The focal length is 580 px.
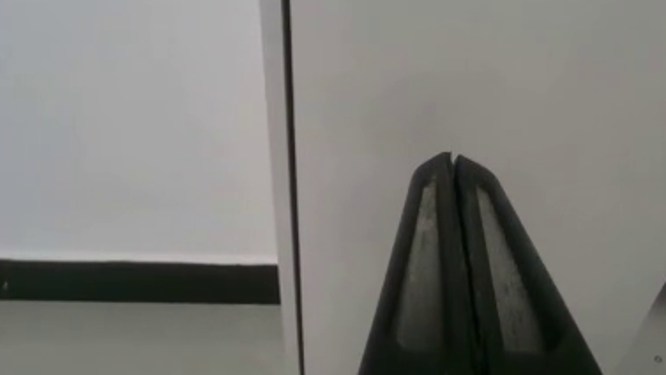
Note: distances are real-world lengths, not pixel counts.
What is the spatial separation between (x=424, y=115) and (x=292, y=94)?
0.205ft

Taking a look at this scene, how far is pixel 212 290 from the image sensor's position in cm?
77.4

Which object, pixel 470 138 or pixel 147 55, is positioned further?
pixel 147 55

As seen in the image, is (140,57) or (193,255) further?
(193,255)

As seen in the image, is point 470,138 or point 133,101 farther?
point 133,101

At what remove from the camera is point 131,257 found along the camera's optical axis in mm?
753

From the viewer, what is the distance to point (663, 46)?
0.820ft

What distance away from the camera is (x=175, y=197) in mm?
692

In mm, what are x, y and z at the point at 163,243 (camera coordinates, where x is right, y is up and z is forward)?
(-205, -69, 739)

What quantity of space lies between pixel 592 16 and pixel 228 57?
399 millimetres

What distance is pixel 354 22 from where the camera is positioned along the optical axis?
0.243m

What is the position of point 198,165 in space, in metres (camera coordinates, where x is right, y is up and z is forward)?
(-0.145, 0.024, 0.662)

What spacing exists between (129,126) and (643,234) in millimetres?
509

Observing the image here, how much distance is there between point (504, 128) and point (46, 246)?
64.7cm

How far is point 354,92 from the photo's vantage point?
0.866 feet

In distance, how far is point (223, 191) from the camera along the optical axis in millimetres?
684

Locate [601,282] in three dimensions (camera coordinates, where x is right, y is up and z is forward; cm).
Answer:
(17.5, -6.2, 35.7)

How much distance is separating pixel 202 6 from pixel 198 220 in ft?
0.875

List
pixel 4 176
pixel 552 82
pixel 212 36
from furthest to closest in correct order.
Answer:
pixel 4 176, pixel 212 36, pixel 552 82

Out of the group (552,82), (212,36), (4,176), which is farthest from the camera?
(4,176)

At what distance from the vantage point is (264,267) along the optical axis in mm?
748

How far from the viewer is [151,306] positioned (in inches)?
31.27

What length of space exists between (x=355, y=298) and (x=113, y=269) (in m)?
0.499
